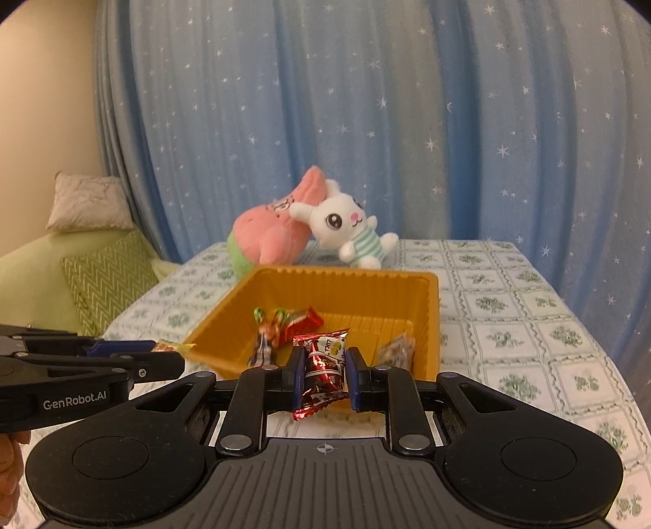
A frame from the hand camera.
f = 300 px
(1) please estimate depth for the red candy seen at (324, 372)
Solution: Roughly 12.9 cm
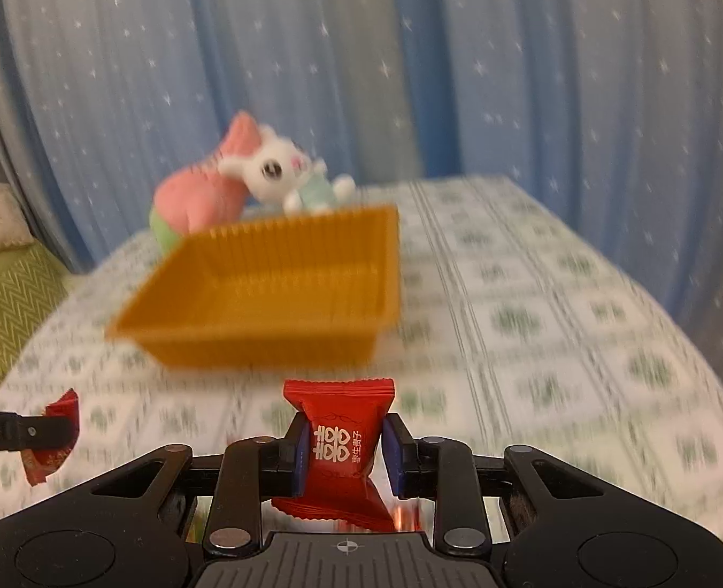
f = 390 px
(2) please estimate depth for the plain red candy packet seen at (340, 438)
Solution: Roughly 12.7 cm
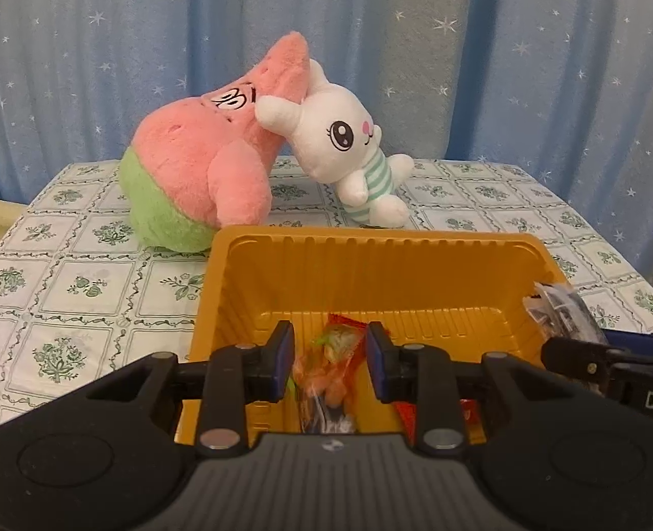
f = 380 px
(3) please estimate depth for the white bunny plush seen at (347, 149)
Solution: Roughly 34.5 cm
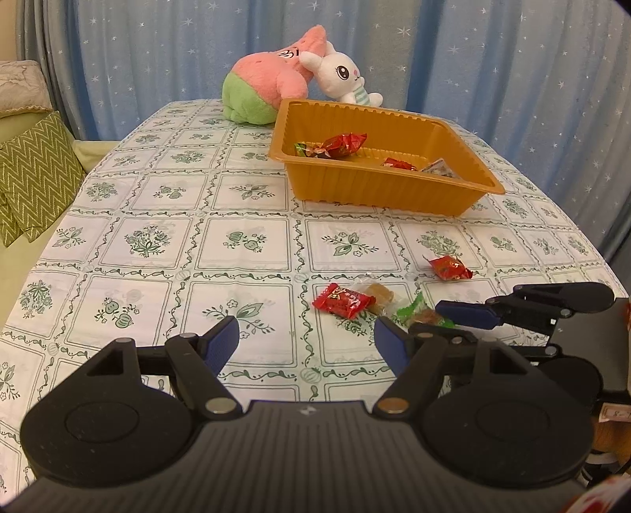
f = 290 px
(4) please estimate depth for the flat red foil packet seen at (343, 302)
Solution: Roughly 21.1 cm
